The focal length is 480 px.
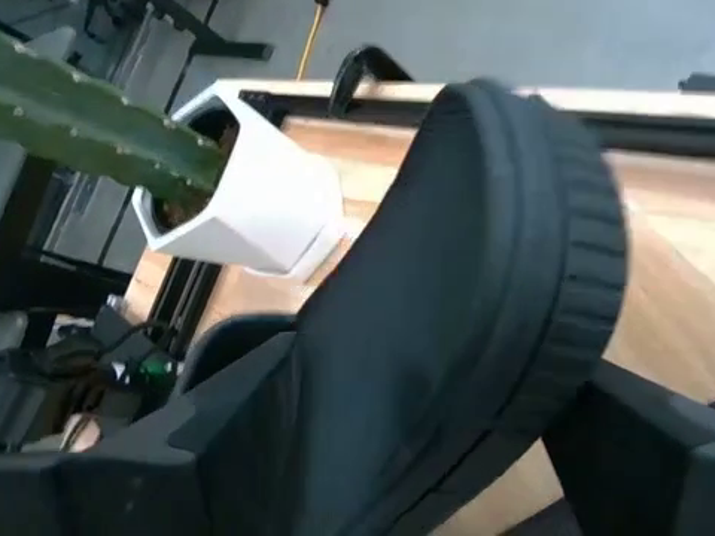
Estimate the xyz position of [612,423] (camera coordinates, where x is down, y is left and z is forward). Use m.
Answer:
(0.024, -0.040, 0.073)

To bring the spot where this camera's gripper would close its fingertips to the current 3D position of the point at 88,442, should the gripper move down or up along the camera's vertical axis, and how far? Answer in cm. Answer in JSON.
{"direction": "down", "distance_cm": 20.4}

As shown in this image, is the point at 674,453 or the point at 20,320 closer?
the point at 674,453

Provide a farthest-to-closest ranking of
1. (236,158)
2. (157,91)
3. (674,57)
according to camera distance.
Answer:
(157,91) > (674,57) > (236,158)

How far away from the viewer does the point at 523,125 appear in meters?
0.080

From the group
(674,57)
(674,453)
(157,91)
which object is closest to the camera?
(674,453)

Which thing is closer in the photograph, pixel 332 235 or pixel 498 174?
pixel 498 174

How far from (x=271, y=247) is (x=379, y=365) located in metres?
0.333

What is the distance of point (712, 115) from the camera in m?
0.286

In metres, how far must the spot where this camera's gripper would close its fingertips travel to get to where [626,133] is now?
0.288

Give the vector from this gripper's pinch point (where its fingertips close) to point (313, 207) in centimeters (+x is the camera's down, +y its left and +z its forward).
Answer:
(-7.2, 5.2, 32.2)

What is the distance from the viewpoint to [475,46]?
148.5 cm

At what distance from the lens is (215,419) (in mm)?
67

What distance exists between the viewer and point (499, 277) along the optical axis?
6.9cm

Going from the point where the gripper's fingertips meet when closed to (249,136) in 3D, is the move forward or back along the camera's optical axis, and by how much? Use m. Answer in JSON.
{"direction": "forward", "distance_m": 0.255}

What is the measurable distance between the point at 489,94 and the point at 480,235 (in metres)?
0.029

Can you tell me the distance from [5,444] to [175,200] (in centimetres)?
28.1

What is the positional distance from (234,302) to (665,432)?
1.631 ft

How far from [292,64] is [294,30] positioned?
194mm

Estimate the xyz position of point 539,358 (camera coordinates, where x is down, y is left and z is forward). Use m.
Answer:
(0.013, -0.027, 0.071)

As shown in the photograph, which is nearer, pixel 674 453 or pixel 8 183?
pixel 674 453

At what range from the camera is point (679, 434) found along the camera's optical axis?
61mm

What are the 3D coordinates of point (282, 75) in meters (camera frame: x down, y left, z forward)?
(-0.840, 0.326, 2.100)

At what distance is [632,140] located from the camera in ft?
1.027

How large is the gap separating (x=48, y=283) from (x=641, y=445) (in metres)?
0.880

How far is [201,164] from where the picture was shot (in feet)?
1.226

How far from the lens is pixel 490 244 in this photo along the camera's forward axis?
0.235 ft
